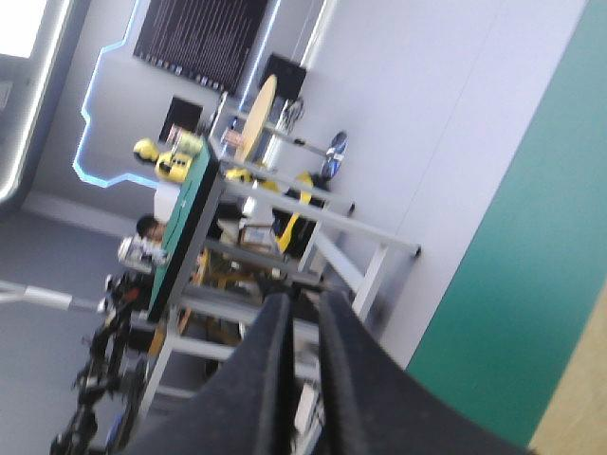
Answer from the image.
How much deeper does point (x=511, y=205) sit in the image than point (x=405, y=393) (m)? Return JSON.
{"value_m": 0.556}
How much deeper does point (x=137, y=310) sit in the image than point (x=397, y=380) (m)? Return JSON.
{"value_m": 1.988}
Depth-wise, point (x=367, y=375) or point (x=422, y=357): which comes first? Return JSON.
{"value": "point (x=367, y=375)"}
